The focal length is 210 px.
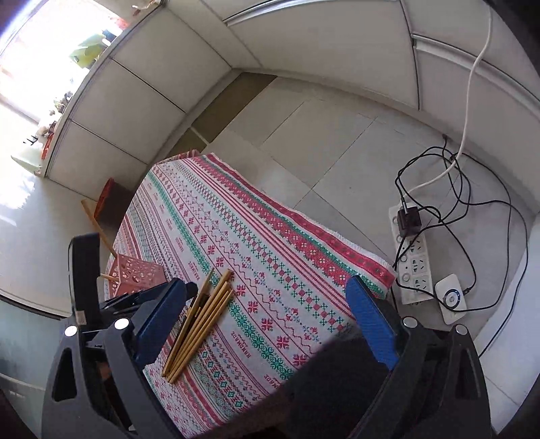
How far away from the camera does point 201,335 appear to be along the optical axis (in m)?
0.26

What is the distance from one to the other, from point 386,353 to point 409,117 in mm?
635

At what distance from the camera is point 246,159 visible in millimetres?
734

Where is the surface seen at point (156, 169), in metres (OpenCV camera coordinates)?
(-0.323, -0.156, 0.533)

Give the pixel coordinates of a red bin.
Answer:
[107, 199]

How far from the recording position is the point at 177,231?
1.216 ft

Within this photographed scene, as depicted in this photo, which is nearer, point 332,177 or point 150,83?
point 332,177

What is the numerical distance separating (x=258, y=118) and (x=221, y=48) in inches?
21.44

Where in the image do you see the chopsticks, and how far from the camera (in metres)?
[199, 317], 0.268 metres

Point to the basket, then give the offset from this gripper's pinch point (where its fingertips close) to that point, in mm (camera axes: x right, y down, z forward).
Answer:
(135, 273), offset (-223, 48, 164)

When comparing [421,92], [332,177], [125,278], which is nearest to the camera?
[125,278]

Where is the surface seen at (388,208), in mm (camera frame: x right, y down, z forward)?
(277, -33, 417)

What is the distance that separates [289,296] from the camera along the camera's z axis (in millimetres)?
214

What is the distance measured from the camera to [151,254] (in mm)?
407

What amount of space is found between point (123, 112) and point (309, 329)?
1.27 metres

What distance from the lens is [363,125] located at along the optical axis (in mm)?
516

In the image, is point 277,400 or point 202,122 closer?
point 277,400

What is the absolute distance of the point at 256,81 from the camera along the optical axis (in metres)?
0.92

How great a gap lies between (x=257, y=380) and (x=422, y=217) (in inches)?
16.82

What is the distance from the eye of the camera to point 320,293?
196 millimetres

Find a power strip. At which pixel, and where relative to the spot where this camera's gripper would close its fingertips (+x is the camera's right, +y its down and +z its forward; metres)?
(413, 259), offset (0.289, 0.036, 0.203)
